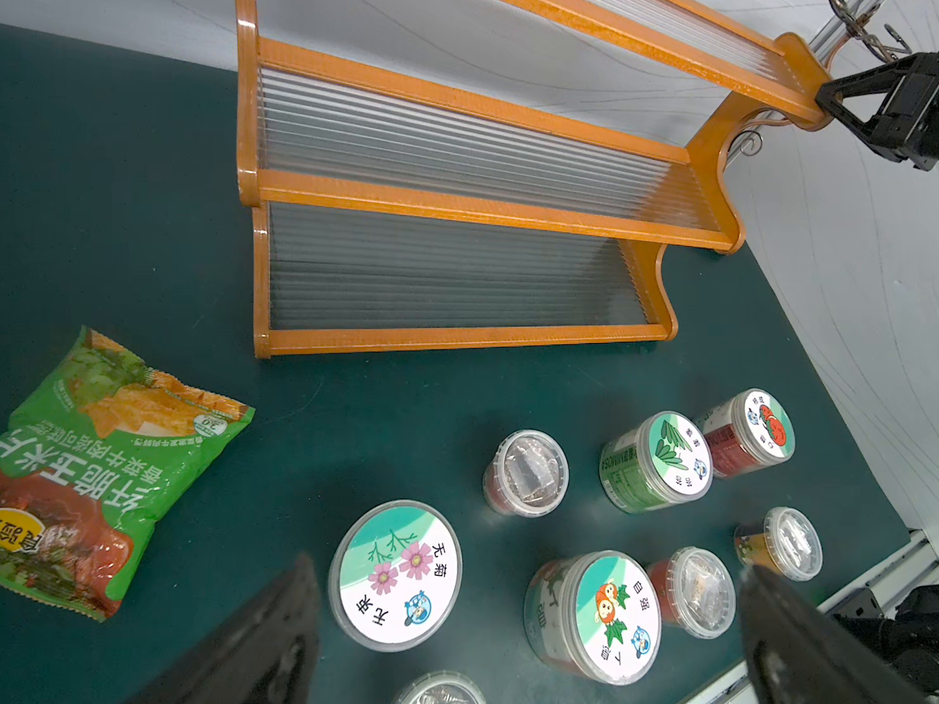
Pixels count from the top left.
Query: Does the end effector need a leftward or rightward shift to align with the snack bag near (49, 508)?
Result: left
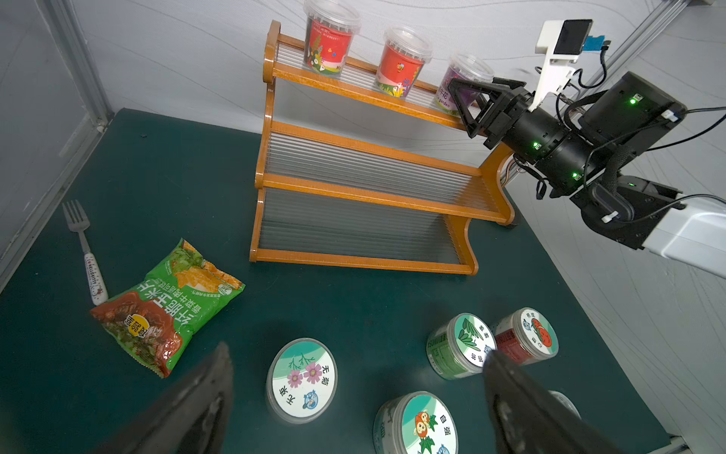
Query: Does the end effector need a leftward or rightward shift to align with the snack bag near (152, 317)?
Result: left
